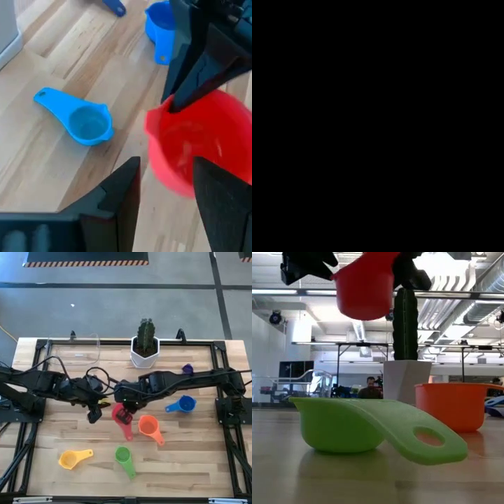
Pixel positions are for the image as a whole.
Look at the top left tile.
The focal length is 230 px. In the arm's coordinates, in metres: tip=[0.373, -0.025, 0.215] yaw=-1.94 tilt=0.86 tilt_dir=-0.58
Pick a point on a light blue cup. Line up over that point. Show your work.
Light blue cup: pixel (82, 121)
Going straight down, the gripper lands at: (117, 219)
Gap right in the image ≈ -0.061 m
Gap up in the image ≈ 0.132 m
Image right, in the arm's axes = (cos(yaw), sin(yaw)) = (cos(-1.94), sin(-1.94)) = (-0.361, -0.933)
Image up, in the arm's axes = (-sin(yaw), cos(yaw)) = (0.933, -0.361)
Move = gap right × image right + gap up × image up = -0.061 × (-0.361, -0.933) + 0.132 × (0.933, -0.361) = (0.145, 0.009) m
New position = tip + move = (0.373, -0.025) + (0.145, 0.009) = (0.518, -0.016) m
Length of the move = √(0.145² + 0.009²) = 0.145 m
Lined up to begin with (within 0.02 m)? 0.145 ≥ 0.02, so no
